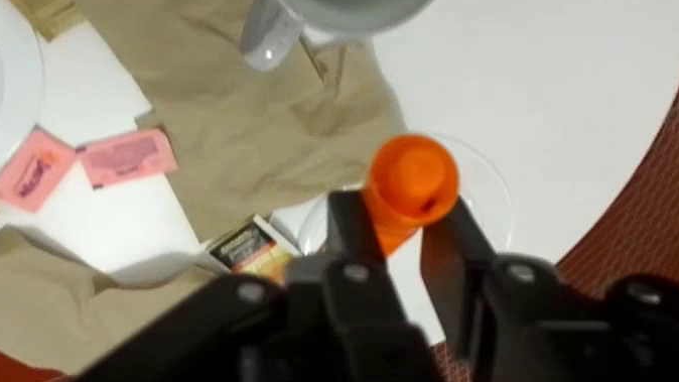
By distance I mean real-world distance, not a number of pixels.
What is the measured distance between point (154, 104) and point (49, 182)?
94 millimetres

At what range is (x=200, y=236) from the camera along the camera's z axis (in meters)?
0.52

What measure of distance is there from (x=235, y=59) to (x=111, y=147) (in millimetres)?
104

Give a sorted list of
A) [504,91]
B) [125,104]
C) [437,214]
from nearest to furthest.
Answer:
[437,214] < [125,104] < [504,91]

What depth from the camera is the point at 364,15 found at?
1.164 ft

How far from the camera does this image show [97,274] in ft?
1.74

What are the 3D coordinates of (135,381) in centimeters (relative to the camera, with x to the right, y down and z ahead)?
(-2.7, 2.5, 9.7)

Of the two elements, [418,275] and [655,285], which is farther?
[418,275]

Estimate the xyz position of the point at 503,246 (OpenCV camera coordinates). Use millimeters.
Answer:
(122, 41, 580)

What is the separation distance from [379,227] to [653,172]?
0.83 meters

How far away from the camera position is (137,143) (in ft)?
1.57

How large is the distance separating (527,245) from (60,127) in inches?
13.89

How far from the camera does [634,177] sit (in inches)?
35.79

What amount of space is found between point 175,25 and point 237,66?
46mm

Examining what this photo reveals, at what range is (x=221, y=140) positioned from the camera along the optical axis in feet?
1.59

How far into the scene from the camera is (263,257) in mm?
537

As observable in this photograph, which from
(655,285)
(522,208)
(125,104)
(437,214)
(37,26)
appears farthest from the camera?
(522,208)

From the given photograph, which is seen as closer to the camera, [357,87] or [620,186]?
[357,87]

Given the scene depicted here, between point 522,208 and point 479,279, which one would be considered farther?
point 522,208

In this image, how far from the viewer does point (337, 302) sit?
0.12 meters

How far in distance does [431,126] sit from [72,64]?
0.795 feet

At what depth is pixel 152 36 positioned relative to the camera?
1.432ft

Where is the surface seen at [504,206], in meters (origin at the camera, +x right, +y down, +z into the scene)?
(0.119, 0.011, 0.559)
